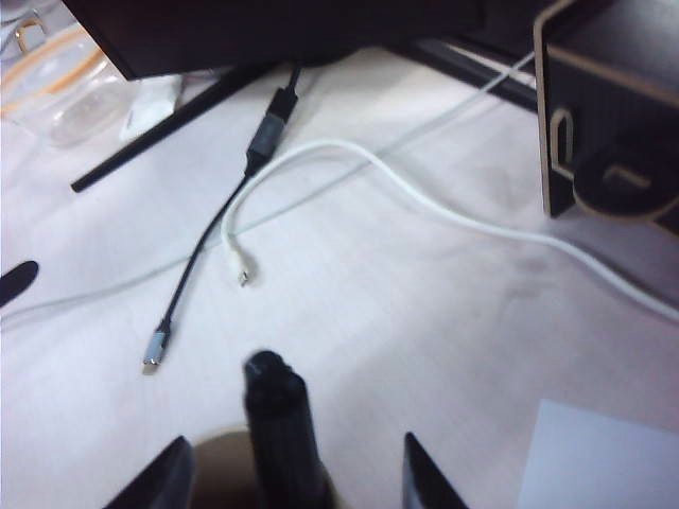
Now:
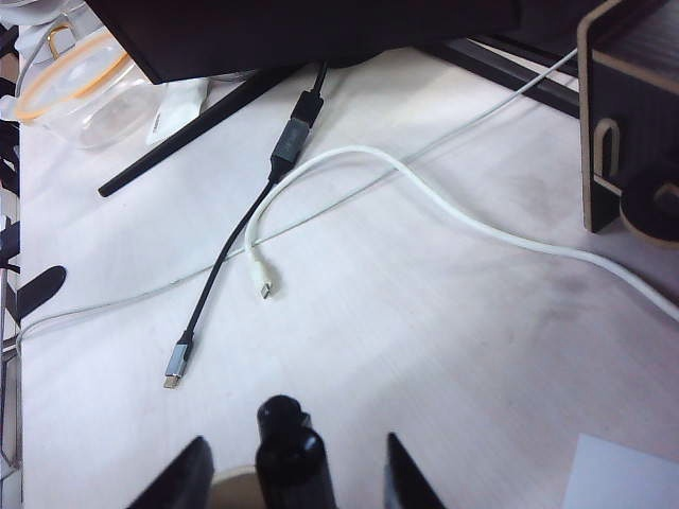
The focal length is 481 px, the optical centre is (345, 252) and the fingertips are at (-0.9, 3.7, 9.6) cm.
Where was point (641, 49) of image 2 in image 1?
[591, 45]
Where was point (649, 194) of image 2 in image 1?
[599, 177]
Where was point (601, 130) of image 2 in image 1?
[556, 120]
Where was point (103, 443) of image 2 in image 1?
[80, 431]
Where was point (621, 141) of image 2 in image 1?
[574, 131]
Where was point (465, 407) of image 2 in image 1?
[435, 380]
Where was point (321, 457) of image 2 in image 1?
[302, 395]
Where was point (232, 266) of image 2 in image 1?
[209, 257]
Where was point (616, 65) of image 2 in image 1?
[569, 59]
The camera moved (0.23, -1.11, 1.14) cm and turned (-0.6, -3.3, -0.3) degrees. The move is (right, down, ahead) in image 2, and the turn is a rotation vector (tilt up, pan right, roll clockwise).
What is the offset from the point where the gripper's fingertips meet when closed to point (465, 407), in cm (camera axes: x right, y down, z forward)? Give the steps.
In image 1: (435, 380)
Lens distortion: small
Without the rotation = (435, 380) rotated by (0.6, 3.3, 0.3) degrees = (463, 377)
Disparity in y = 377 - 407 = -30 px
Pixels from centre = 377 - 252 = 125 px
Depth = (focal length × move down - pixels from centre × move ahead) / disparity = (481 × (-1.11) - 125 × 1.14) / (-30) = (-533.91 - 142.5) / (-30) = -676.41 / (-30) = 22.5 cm
Right of the camera = (x - centre x) × depth / focal length = (465 - 345) × 22.5 / 481 = 5.6 cm
Down from the camera = (y - centre y) × depth / focal length = (407 - 252) × 22.5 / 481 = 7.3 cm
Offset = (right, down, depth) - fingertips = (5.6, 7.3, 22.5) - (-0.9, 3.7, 9.6) = (6.5, 3.6, 12.9) cm
Is that point where the fingertips would close? no
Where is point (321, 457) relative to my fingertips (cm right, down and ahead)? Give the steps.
In image 1: (302, 395)
Lens distortion: small
Without the rotation = (302, 395) rotated by (0.6, 3.3, 0.3) degrees = (329, 389)
Disparity in y = 389 - 457 = -68 px
Pixels from centre = 389 - 252 = 137 px
Depth = (focal length × move down - pixels from centre × move ahead) / disparity = (481 × (-1.11) - 137 × 1.14) / (-68) = (-533.91 - 156.18) / (-68) = -690.09 / (-68) = 10.1 cm
Right of the camera = (x - centre x) × depth / focal length = (321 - 345) × 10.1 / 481 = -0.5 cm
Down from the camera = (y - centre y) × depth / focal length = (457 - 252) × 10.1 / 481 = 4.3 cm
Offset = (right, down, depth) - fingertips = (-0.5, 4.3, 10.1) - (-0.9, 3.7, 9.6) = (0.4, 0.6, 0.5) cm
Is that point where the fingertips would close? yes
